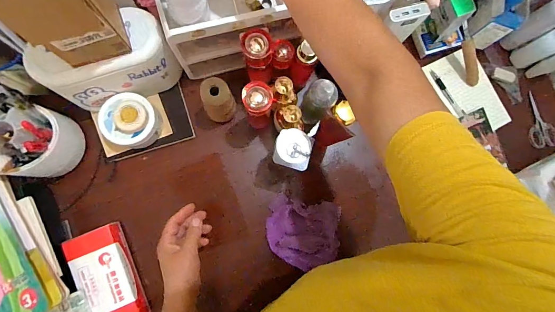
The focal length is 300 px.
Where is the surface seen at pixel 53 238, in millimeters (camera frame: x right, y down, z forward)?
(-406, 149, 582)

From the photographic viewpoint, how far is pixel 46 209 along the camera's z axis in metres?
0.583

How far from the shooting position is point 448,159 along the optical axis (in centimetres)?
24.7

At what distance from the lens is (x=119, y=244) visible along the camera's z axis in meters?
0.553

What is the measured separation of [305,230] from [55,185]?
0.475 m

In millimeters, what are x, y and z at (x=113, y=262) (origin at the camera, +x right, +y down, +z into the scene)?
(-279, 181, 541)

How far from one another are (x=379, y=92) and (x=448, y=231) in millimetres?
148

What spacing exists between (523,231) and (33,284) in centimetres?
62.4

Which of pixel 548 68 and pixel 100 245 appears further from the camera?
pixel 548 68

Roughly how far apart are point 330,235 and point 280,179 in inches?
6.01

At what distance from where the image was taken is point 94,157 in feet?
1.983

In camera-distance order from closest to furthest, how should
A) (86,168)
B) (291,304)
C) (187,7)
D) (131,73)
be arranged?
(291,304) < (187,7) < (131,73) < (86,168)

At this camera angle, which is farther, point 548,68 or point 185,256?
point 548,68

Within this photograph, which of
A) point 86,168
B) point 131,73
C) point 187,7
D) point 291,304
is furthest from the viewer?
point 86,168

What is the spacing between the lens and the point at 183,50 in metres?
0.525

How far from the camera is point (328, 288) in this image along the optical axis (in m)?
0.326

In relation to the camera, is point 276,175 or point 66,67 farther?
point 276,175

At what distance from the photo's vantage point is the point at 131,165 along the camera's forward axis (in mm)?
620

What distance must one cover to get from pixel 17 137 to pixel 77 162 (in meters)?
0.115

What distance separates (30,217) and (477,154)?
0.631 meters

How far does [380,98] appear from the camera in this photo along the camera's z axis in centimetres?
30.8

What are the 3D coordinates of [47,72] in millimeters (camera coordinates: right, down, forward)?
(-344, -125, 474)

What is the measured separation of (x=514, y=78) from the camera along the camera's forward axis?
64.8 centimetres
